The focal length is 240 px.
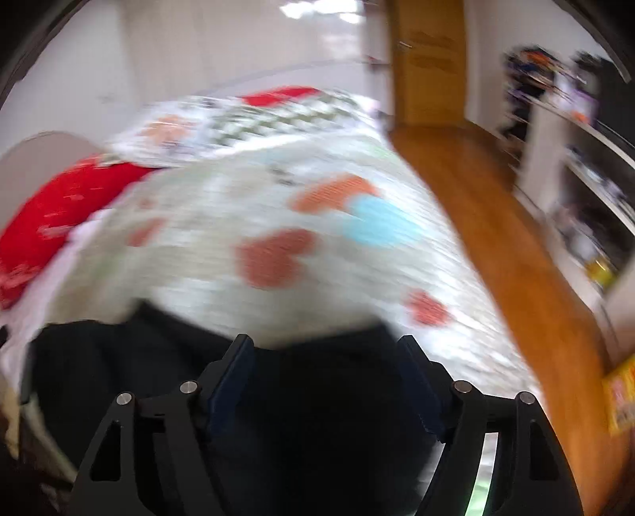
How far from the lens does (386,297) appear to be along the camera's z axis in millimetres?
211

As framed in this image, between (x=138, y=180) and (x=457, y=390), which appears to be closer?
(x=457, y=390)

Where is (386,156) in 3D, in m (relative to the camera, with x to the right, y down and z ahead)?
(0.125, -0.232, 0.433)

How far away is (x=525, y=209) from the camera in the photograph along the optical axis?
1095 mm

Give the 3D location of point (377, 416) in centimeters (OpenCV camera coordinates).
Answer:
(3.6, 9.6, 14.3)

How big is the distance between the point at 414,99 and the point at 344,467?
2.904 meters

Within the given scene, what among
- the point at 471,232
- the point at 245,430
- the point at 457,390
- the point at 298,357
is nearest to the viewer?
the point at 457,390

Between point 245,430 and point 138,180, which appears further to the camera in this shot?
point 138,180

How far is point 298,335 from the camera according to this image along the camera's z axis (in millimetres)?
197

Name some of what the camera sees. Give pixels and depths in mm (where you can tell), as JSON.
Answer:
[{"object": "wooden floor", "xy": [516, 258], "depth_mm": 881}, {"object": "pants", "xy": [302, 429], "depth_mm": 142}, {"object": "wooden door", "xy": [429, 60]}]

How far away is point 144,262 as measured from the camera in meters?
0.298

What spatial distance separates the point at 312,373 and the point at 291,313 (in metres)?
0.060

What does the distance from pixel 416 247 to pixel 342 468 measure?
222 millimetres

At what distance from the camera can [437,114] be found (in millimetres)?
2117

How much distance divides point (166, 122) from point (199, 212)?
0.542 metres

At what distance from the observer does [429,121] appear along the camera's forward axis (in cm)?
218.4

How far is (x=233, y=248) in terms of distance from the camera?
0.911ft

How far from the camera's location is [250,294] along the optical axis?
9.00 inches
